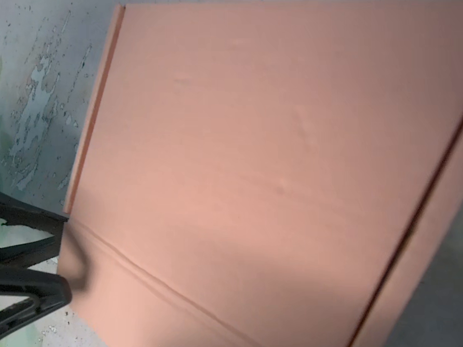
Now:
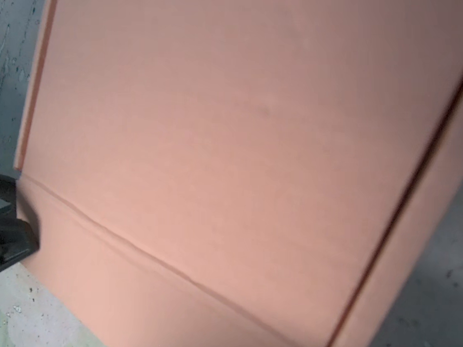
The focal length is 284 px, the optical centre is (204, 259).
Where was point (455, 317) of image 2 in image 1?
out of view
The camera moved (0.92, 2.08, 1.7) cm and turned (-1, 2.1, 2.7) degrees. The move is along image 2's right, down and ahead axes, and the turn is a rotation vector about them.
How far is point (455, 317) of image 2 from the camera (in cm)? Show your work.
Same point in image 1: out of view, so can't triangulate
Estimated depth ≈ 8.5 cm
